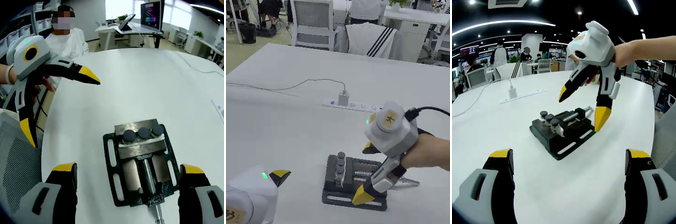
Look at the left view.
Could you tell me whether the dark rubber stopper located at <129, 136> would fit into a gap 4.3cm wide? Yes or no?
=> yes
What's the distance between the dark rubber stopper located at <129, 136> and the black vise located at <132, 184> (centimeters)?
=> approx 8cm
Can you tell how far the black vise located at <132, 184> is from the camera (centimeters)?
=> 13cm from the camera.
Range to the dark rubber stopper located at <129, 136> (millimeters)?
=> I'd say 139mm.
